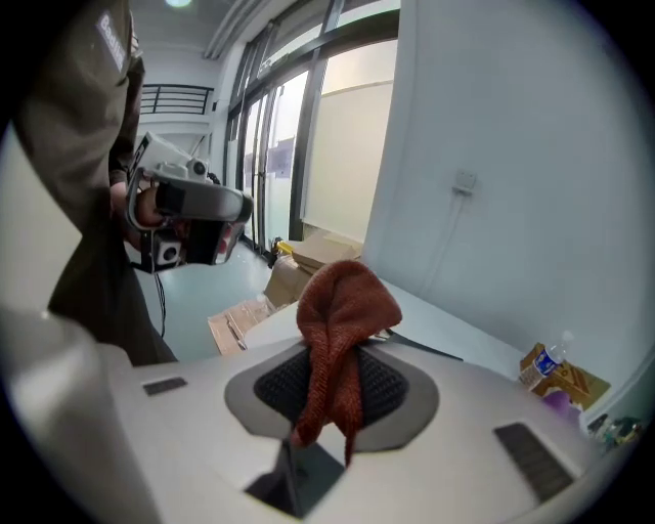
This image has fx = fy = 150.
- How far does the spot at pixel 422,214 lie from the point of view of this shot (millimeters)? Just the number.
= 590
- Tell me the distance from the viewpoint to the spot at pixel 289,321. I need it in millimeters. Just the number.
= 406
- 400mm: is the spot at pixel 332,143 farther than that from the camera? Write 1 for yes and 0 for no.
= 1
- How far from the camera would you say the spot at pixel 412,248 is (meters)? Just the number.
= 0.648
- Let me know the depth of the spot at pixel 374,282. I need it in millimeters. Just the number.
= 109
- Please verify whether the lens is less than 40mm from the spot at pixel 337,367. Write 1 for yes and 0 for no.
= 0
